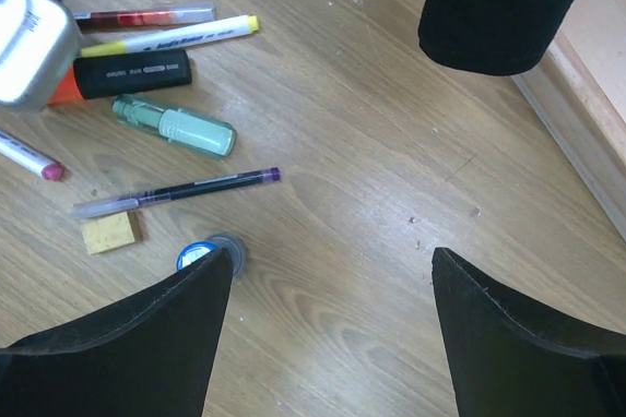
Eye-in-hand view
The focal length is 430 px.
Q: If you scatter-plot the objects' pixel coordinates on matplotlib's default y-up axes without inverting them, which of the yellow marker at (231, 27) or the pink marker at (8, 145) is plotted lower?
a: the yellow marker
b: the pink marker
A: a
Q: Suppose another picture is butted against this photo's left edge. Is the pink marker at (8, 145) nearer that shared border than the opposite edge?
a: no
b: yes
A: b
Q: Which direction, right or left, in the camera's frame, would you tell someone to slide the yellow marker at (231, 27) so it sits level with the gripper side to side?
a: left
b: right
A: b
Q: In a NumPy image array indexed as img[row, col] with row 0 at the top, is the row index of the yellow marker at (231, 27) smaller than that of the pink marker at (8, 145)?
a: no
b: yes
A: b
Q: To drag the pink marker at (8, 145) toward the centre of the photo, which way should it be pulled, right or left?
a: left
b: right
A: b
